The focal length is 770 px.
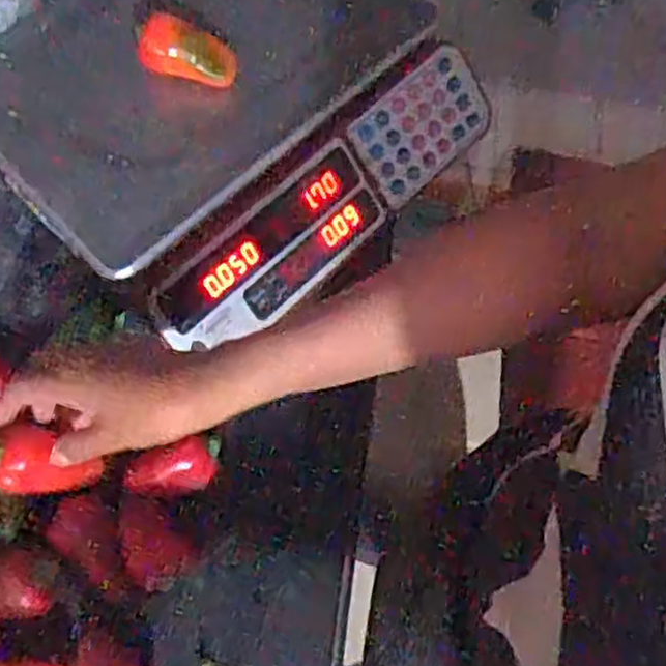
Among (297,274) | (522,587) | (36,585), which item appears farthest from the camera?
(297,274)

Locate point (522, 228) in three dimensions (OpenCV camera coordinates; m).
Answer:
(0.162, -0.091, 0.671)

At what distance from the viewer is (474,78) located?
2.126ft

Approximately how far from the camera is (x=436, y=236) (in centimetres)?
65.1

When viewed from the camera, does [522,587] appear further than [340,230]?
No

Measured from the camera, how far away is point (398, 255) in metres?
0.64

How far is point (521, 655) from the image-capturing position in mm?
331

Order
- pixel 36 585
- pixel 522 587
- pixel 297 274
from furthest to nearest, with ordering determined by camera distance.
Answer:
pixel 297 274
pixel 36 585
pixel 522 587

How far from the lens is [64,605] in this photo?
21.01 inches

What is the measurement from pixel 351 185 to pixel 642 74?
0.25 metres

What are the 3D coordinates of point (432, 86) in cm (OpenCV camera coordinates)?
(8.2, -20.5, 63.3)

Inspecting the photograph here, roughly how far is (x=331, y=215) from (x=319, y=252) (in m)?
0.03

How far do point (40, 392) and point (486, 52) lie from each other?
442 mm

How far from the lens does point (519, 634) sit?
0.34 m

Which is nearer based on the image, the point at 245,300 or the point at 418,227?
the point at 245,300

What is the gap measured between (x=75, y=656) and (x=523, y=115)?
1.806 feet

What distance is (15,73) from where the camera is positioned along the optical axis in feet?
1.85

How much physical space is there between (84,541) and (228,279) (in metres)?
0.21

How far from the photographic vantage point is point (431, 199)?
650 millimetres

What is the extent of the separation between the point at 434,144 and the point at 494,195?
0.07 m

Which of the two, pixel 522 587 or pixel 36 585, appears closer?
pixel 522 587

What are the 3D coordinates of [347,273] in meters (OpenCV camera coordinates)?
(0.011, -0.048, 0.622)

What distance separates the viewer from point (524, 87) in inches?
25.74
